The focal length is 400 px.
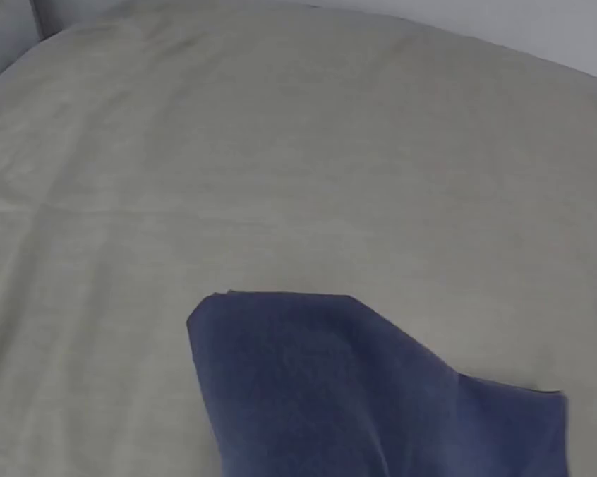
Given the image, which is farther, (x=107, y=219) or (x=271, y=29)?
(x=271, y=29)

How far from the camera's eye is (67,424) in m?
0.197

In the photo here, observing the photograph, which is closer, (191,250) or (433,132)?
(191,250)

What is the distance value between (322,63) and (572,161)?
13.83 inches

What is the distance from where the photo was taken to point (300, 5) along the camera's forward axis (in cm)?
85.1

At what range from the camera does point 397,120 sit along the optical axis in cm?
43.3

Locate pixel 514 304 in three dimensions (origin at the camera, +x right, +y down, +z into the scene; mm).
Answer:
(159, 41, 265)

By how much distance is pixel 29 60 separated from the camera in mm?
670

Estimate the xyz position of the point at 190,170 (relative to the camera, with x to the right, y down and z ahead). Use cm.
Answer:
(-9.6, -6.4, 35.6)

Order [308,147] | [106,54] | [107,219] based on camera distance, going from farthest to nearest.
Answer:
[106,54], [308,147], [107,219]

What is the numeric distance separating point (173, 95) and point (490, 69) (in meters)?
0.515

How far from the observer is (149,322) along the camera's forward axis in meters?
0.248

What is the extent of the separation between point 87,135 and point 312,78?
27.5 cm

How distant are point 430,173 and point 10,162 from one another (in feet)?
1.483

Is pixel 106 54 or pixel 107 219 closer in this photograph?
pixel 107 219

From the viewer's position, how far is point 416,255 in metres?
0.293

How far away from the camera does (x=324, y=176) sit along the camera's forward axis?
352 millimetres

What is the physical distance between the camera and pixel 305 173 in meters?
0.354

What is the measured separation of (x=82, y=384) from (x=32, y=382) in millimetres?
41

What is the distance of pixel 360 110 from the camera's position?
443 millimetres

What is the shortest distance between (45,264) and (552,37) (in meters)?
1.106

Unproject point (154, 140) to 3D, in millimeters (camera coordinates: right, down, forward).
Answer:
(-144, -106, 395)

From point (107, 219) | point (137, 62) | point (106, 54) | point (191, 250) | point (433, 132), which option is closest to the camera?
point (191, 250)
